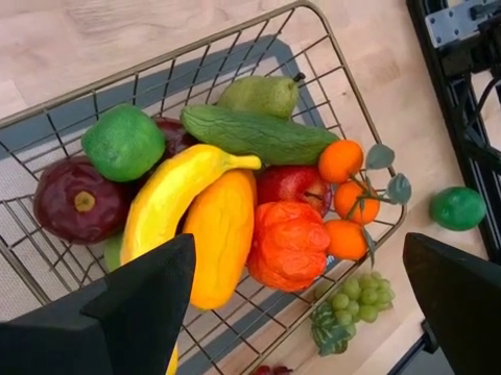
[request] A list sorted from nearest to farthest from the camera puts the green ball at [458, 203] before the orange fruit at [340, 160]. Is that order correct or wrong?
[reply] wrong
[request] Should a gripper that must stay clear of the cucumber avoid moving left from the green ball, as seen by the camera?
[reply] yes
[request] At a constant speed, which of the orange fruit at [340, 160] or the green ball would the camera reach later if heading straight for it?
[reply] the green ball
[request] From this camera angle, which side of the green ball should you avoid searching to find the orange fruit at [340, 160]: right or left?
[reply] right
